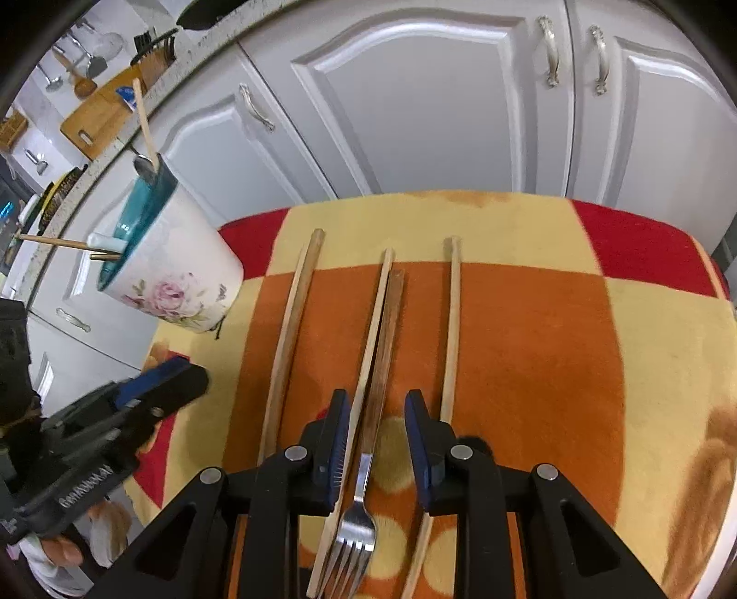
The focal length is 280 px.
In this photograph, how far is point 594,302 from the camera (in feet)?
0.431

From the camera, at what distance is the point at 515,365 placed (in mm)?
137

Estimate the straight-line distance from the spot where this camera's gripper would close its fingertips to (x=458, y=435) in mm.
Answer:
47

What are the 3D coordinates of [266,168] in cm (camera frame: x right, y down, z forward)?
(-21.6, -32.5, 49.0)

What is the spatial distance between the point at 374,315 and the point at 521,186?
408mm

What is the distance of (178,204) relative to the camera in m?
0.166

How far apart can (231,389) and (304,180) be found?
46.4 cm

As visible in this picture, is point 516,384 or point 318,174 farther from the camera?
point 318,174

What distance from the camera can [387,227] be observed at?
0.210 meters

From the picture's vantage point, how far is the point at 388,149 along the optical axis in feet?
1.328

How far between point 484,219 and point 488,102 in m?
0.261

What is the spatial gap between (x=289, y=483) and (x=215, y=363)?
19.2 centimetres

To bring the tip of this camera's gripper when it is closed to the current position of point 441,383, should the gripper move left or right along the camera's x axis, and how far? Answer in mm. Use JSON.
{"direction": "right", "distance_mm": 37}

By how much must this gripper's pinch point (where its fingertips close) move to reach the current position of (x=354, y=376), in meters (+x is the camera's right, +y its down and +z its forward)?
(-0.011, -0.007, 0.039)

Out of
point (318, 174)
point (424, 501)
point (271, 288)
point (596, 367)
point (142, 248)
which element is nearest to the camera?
point (424, 501)

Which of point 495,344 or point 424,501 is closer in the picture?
point 424,501

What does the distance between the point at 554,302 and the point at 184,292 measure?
0.266m

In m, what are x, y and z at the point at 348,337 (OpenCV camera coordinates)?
(-0.014, 0.007, 0.181)

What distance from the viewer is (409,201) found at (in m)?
0.214

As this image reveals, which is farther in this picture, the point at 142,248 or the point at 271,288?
the point at 271,288

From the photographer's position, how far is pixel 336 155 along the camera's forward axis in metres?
0.437

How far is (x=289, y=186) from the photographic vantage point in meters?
0.535

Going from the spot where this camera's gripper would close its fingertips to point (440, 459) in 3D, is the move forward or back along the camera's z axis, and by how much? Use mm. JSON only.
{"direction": "back", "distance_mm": 54}

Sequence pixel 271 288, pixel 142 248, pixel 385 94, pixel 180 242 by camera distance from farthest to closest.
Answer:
pixel 385 94 > pixel 271 288 > pixel 180 242 > pixel 142 248

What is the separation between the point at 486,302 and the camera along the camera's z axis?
0.518ft

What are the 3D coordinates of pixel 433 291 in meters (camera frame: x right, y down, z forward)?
(0.039, -0.022, 0.173)
